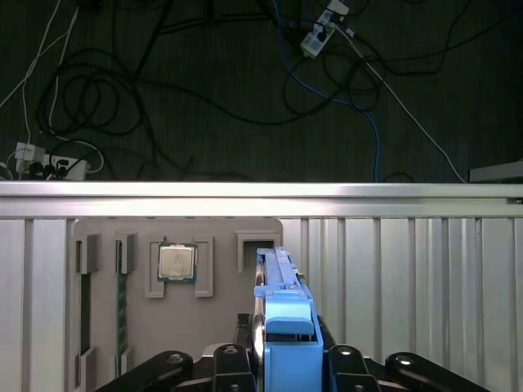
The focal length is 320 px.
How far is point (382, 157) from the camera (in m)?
1.234
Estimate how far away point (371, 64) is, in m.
1.239
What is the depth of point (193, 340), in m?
0.320
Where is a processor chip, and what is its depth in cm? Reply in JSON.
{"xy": [176, 263], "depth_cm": 31.0}
